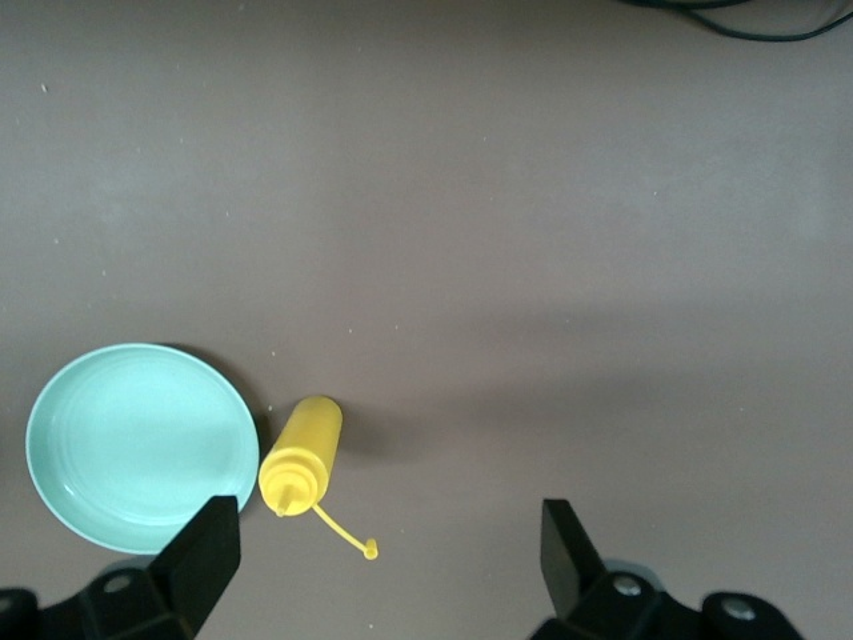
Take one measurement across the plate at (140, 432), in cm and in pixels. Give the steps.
Real size ≈ 19.5 cm
Edge pixels: (42, 496), (236, 392)
Size in the image = √((236 - 42)² + (496 - 392)²) = 220 px
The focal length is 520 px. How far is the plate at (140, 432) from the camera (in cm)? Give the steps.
Distance = focal length × real size / size in the image = 520 × 19.5 / 220 = 46.1 cm
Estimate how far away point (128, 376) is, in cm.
46.4
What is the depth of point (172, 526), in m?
0.483
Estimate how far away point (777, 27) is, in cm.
47.7
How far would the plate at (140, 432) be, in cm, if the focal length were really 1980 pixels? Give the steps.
Distance = focal length × real size / size in the image = 1980 × 19.5 / 220 = 175.5 cm
